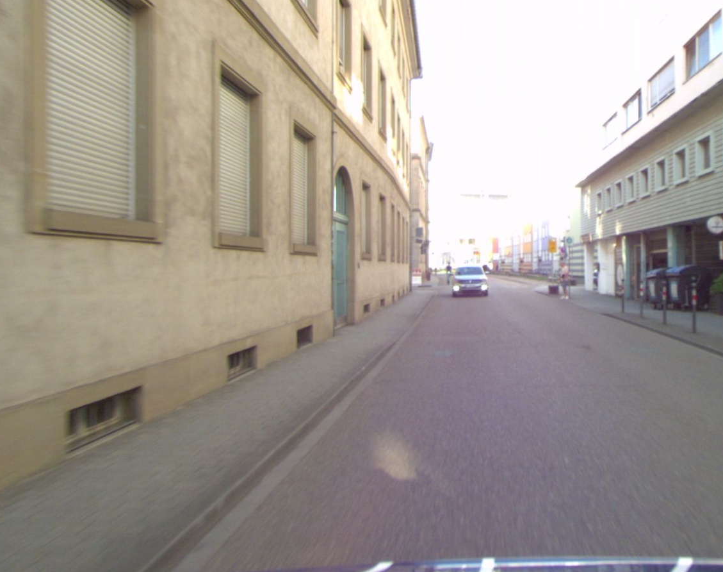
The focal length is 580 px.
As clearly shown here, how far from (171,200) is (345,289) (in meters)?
9.25

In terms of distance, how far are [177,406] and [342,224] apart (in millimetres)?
8943

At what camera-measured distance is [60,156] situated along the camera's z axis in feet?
17.2

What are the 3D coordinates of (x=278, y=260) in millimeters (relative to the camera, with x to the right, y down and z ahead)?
(-1163, -406, 9553)

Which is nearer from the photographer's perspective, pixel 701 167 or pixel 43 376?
pixel 43 376

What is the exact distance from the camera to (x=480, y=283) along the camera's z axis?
27.5 metres

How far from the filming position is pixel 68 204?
5301 millimetres

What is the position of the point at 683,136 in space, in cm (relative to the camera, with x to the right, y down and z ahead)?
(1065, -493, 1734)

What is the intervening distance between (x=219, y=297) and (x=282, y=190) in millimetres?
2710

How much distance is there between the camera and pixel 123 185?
597 cm

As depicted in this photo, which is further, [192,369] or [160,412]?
[192,369]

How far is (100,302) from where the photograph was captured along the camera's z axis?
17.7 ft

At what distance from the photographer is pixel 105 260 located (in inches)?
215

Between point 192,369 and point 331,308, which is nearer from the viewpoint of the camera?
point 192,369

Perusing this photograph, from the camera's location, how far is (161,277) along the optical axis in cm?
629

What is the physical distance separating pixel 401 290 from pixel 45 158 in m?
21.2

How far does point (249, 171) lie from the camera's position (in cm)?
865

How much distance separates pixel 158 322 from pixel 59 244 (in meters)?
1.55

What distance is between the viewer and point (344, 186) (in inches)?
597

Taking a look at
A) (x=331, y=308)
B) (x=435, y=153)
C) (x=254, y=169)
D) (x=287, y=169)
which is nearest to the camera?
(x=254, y=169)

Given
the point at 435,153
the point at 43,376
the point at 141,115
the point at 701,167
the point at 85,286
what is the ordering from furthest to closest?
the point at 435,153, the point at 701,167, the point at 141,115, the point at 85,286, the point at 43,376

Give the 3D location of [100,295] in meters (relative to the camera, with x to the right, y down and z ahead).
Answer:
(-2.05, 0.07, 5.41)

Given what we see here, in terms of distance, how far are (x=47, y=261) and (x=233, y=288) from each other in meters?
3.18
